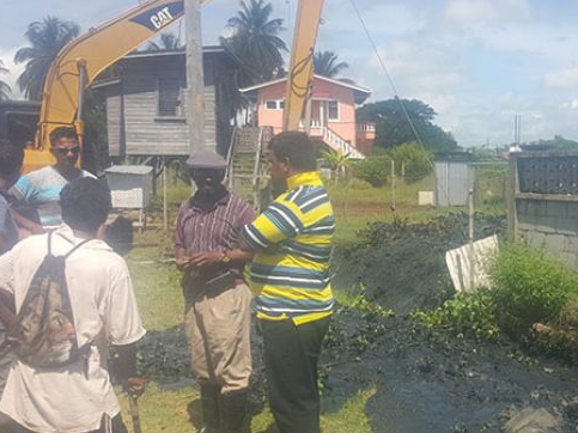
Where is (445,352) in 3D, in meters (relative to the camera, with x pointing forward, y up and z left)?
(6.74, -1.27, -1.46)

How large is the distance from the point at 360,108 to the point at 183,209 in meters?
58.1

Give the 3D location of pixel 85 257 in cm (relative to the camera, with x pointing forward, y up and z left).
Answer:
(326, -18, 88)

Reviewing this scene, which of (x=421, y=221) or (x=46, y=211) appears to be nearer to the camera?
(x=46, y=211)

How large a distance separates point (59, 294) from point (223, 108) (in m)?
22.6

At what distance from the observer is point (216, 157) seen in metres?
4.66

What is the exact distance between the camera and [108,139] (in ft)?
82.4

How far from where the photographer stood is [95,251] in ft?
10.8

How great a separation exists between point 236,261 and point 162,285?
6.32 m

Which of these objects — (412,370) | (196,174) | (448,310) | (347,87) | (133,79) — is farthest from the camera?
(347,87)

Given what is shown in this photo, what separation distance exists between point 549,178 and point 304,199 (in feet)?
15.8

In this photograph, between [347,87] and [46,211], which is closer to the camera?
[46,211]

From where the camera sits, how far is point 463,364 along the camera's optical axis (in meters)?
6.38

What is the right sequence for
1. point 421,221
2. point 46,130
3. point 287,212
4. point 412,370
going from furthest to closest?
point 421,221, point 46,130, point 412,370, point 287,212

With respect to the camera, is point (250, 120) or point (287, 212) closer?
point (287, 212)

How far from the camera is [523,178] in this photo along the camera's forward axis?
26.7ft

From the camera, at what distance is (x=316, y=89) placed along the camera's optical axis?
4222 centimetres

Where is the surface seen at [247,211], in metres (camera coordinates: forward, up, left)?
(4.73, 0.03, 0.27)

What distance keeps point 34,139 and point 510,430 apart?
11.3 metres

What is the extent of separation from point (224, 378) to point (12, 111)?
10.8 metres

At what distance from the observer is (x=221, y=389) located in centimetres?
459

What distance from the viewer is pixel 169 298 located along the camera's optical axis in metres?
9.58

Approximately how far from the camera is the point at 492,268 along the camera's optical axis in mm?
7567
